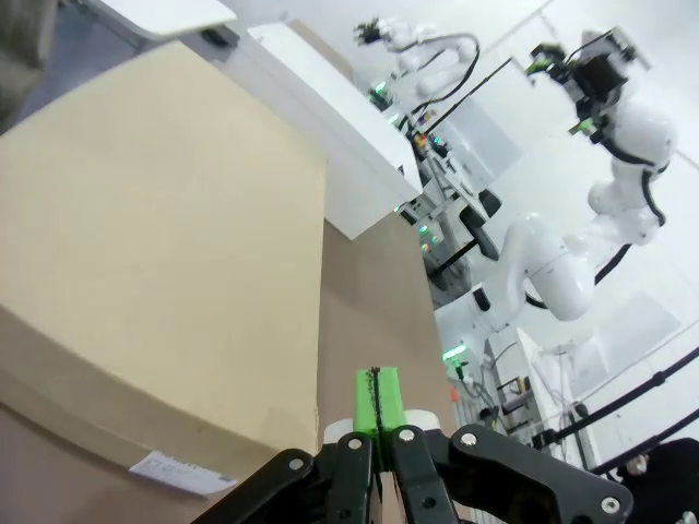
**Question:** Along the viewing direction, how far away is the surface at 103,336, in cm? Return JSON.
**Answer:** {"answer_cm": 13.3}

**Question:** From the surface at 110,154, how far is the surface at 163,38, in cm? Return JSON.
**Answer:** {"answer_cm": 56.1}

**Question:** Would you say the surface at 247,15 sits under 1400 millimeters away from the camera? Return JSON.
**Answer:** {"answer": false}

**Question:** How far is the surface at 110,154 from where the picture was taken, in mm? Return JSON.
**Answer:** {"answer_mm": 188}

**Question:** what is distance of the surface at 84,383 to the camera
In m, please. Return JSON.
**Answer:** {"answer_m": 0.131}

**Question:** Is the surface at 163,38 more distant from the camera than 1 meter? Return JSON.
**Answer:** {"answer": false}

